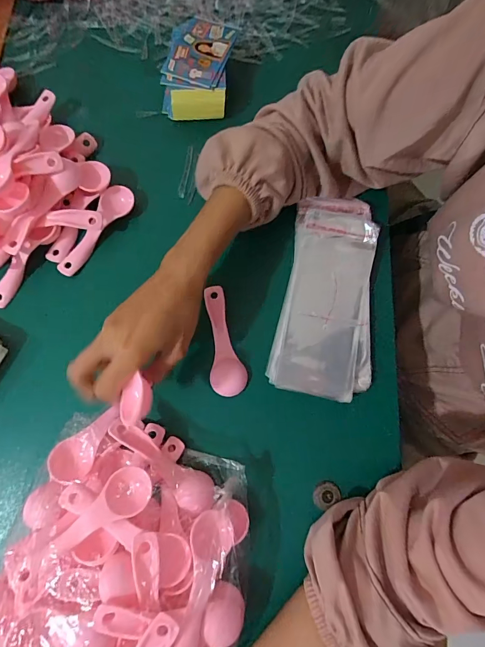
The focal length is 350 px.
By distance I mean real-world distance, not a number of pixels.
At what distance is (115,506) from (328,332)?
238 millimetres

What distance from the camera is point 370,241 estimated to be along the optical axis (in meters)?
0.356

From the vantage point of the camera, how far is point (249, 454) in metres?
0.333

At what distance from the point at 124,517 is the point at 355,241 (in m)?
0.326

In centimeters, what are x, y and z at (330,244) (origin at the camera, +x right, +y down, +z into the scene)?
(9.1, -8.1, 36.1)

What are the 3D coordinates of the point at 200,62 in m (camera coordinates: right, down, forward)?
(-0.046, -0.287, 0.386)

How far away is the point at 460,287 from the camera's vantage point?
31.6 centimetres

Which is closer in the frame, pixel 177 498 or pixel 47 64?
pixel 177 498

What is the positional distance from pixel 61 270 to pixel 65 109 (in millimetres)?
201

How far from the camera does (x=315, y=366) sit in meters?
0.335

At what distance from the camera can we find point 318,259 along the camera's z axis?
0.360 meters

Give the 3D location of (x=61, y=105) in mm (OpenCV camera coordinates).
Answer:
(-212, -257, 412)

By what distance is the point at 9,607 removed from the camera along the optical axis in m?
0.246

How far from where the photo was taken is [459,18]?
8.79 inches

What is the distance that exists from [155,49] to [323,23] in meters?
0.211

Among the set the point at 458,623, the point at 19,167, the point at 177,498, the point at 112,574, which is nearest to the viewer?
the point at 458,623

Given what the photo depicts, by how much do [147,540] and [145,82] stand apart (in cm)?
48.5

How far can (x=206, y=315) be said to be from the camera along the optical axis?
0.348 meters

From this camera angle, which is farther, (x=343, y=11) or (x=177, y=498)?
(x=343, y=11)

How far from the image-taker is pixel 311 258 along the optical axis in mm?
360

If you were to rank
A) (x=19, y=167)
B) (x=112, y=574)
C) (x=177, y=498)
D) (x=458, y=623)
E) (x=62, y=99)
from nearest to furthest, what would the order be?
(x=458, y=623), (x=112, y=574), (x=177, y=498), (x=19, y=167), (x=62, y=99)

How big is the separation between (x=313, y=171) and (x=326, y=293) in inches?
4.66

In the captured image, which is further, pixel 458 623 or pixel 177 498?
pixel 177 498
